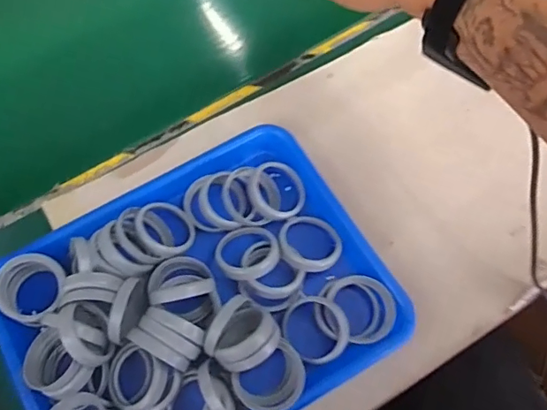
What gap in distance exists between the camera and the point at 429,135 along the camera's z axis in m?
0.553

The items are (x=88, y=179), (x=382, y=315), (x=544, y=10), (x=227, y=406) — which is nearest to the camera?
(x=544, y=10)

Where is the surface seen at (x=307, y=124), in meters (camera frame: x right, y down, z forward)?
(0.037, -0.090, 0.556)

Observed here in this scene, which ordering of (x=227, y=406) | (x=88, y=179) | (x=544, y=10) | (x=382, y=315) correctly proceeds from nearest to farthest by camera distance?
(x=544, y=10)
(x=227, y=406)
(x=382, y=315)
(x=88, y=179)

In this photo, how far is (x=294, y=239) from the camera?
1.624ft

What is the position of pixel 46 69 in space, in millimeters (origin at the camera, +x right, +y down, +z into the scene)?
(-305, -182, 640)

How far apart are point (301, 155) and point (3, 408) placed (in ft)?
1.223

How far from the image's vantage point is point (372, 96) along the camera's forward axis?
0.563 meters

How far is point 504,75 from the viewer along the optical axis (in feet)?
1.116

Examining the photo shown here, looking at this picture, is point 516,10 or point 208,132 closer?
point 516,10

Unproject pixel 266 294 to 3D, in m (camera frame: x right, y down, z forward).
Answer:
(-0.007, 0.082, 0.457)

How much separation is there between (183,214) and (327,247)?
14.6 cm

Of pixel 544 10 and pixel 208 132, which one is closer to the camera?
pixel 544 10

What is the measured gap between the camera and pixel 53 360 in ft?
1.434

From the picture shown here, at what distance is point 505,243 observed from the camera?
51.3 centimetres

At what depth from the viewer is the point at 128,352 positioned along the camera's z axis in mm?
439

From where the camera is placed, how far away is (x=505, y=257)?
1.663ft

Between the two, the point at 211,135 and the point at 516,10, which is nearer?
the point at 516,10

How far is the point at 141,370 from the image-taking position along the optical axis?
0.437 metres

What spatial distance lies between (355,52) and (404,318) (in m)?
0.303

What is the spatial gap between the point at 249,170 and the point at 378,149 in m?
0.151

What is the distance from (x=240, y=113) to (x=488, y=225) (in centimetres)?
28.2

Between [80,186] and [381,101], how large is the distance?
1.118 feet
